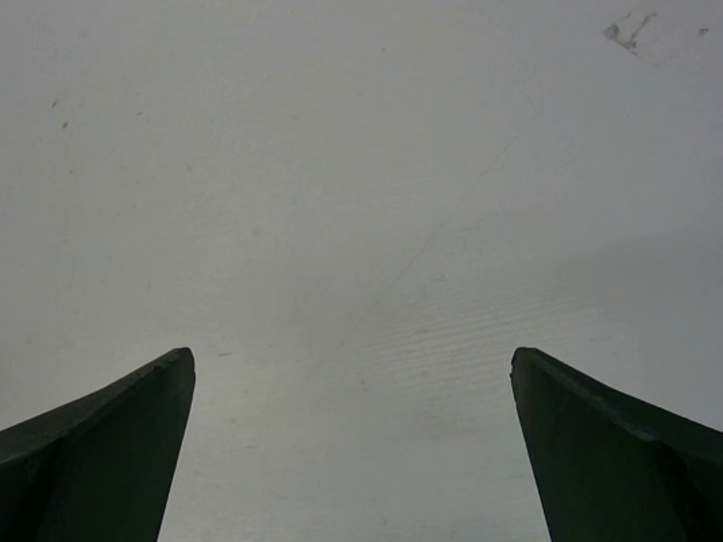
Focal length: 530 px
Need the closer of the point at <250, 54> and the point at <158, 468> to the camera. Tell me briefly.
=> Closer: the point at <158, 468>
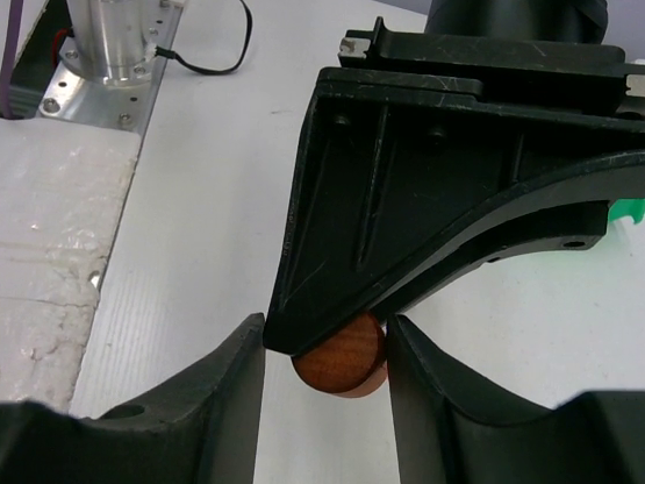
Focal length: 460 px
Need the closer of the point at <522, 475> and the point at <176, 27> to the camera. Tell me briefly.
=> Closer: the point at <522, 475>
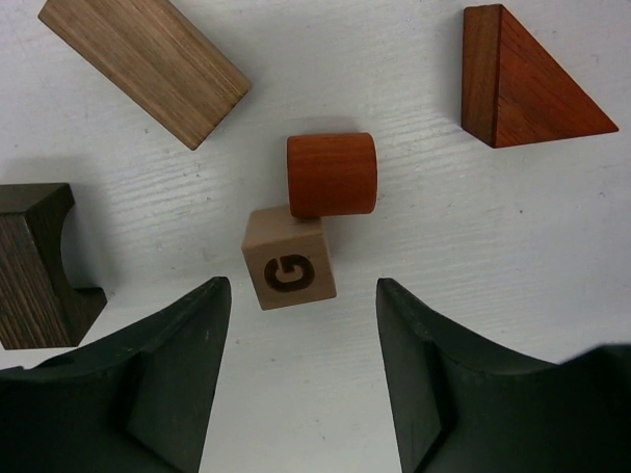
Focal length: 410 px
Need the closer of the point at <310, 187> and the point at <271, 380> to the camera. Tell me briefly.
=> Closer: the point at <310, 187>
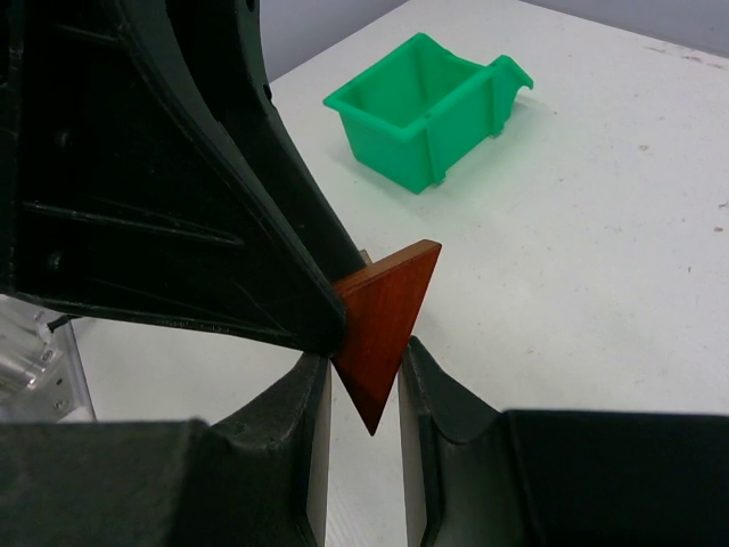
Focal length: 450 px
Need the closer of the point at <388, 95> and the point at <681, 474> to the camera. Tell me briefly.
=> Closer: the point at <681, 474>
